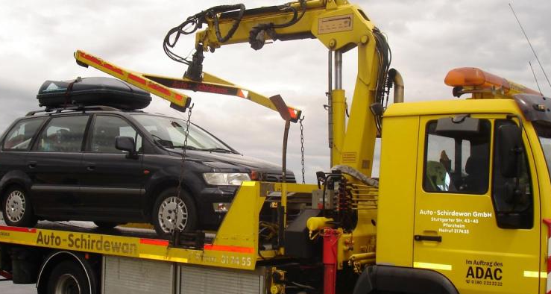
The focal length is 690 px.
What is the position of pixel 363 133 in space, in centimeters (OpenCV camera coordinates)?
(87, -13, 675)

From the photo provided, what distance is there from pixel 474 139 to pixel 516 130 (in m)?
0.39

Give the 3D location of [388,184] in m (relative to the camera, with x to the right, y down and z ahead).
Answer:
(0.93, 0.31, 5.65)

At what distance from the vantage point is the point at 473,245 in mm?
5218

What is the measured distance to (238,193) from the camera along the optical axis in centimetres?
655

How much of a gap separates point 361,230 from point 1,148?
18.0 ft

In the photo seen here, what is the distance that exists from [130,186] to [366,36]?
126 inches

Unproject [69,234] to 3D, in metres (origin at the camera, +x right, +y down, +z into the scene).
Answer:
(-2.47, 1.05, 8.25)

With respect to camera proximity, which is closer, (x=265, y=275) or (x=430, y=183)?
(x=430, y=183)

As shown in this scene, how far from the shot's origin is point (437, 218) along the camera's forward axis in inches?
212

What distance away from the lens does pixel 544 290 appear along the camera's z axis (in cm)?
494

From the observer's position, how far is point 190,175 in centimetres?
747

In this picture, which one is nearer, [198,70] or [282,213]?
[282,213]

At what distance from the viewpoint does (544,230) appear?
16.2 feet

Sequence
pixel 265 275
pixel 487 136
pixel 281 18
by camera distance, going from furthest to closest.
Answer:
1. pixel 281 18
2. pixel 265 275
3. pixel 487 136

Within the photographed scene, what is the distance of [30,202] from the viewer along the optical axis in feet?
29.1

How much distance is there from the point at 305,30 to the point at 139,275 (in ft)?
10.8

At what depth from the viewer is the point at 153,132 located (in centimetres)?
821

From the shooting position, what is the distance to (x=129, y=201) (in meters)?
7.95

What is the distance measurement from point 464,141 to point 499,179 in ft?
1.32

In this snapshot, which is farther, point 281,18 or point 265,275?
point 281,18

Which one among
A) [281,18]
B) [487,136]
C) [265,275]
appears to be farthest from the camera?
[281,18]

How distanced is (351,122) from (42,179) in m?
4.21
